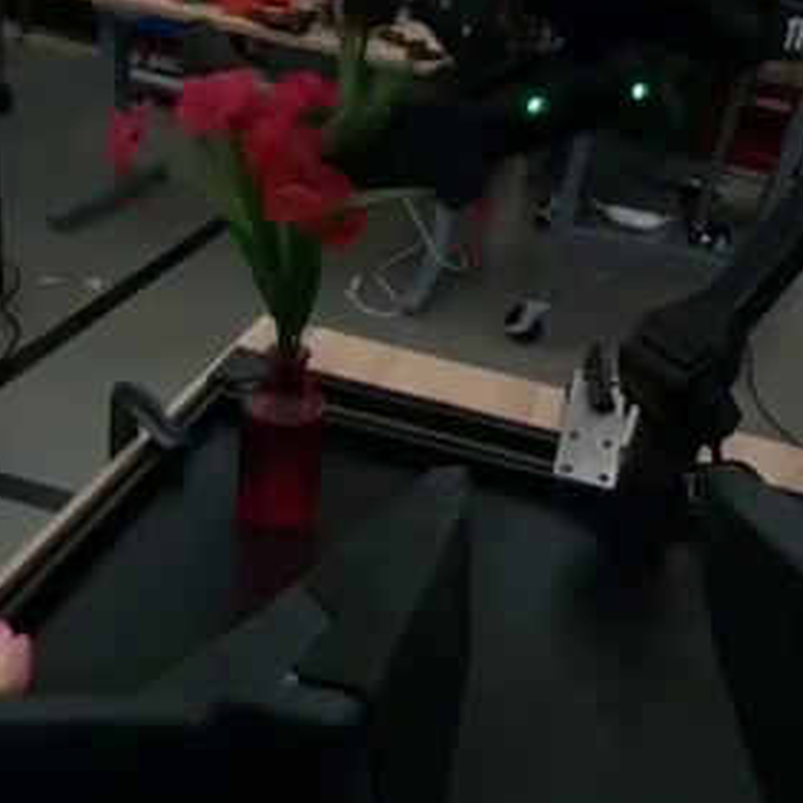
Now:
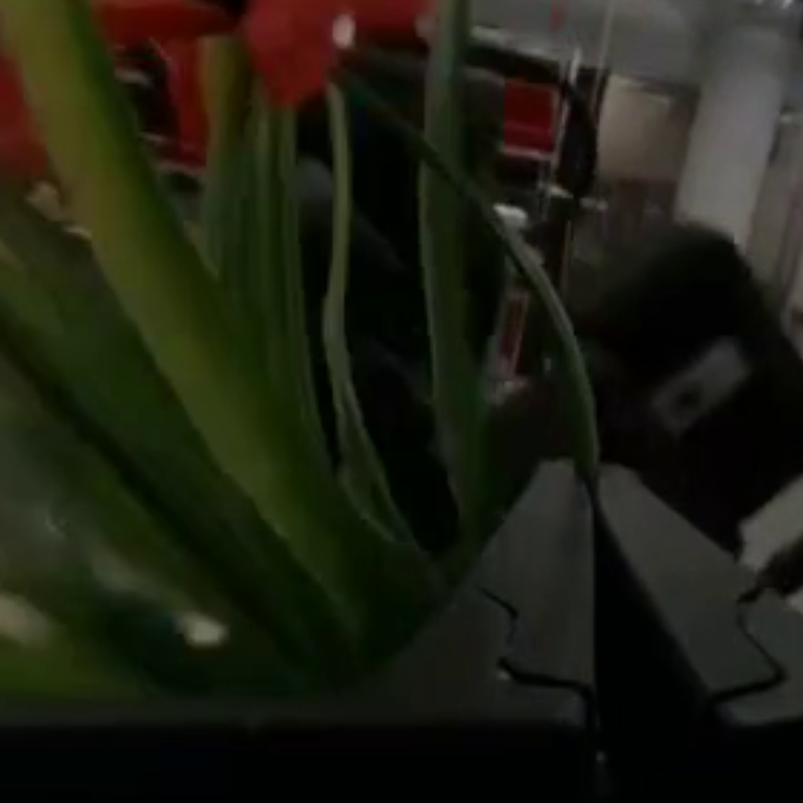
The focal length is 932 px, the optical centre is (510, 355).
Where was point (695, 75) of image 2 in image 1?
out of view
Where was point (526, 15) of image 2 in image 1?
out of view
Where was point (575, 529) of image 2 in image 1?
on the gripper
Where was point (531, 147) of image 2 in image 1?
out of view
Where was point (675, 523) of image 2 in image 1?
on the gripper
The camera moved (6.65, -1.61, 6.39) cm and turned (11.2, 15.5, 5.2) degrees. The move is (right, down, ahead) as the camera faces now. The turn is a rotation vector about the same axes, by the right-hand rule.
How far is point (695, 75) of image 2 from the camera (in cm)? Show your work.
In image 1: out of view, so can't triangulate
Depth ≈ 522.9 cm
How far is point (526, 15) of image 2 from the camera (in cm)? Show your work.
In image 1: out of view, so can't triangulate
Depth ≈ 501.2 cm
